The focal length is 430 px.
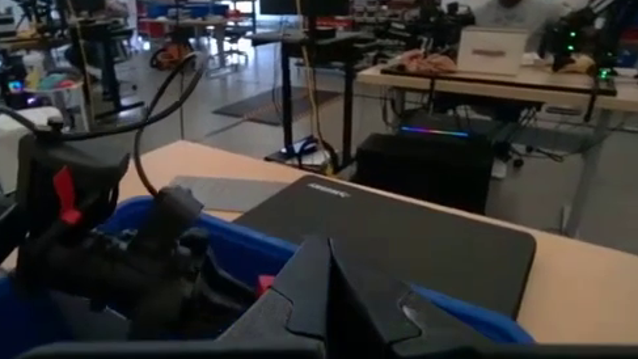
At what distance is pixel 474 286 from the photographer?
74.6cm

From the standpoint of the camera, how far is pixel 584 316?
71.2cm

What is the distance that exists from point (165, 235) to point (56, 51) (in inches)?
163.25

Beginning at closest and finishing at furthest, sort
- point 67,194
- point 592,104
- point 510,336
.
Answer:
point 67,194 < point 510,336 < point 592,104

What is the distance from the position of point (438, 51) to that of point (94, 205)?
256.5 centimetres

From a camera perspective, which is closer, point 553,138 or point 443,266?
point 443,266

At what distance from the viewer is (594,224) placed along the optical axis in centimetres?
263.6

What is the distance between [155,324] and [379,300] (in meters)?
0.29

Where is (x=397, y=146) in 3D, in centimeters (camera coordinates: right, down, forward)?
(36.6, -15.8, 204.8)

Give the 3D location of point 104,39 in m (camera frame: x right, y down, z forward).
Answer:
(-2.033, -1.319, 3.859)

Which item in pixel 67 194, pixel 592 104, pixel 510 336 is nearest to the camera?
pixel 67 194

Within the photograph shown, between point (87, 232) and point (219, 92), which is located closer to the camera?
point (87, 232)

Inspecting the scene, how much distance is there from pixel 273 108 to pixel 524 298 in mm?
3782

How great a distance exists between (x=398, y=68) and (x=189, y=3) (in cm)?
410.2

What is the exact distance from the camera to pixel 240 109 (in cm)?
432.5

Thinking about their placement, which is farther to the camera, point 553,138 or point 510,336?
point 553,138

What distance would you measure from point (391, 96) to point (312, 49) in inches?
21.68

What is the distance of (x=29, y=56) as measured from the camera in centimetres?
297.1

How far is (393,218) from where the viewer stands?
37.33 inches

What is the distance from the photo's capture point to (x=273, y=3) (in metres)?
2.47

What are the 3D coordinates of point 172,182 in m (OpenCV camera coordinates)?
(-0.422, 0.009, 1.191)

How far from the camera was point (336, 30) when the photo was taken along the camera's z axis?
2.69 m

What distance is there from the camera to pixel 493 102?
224.7cm
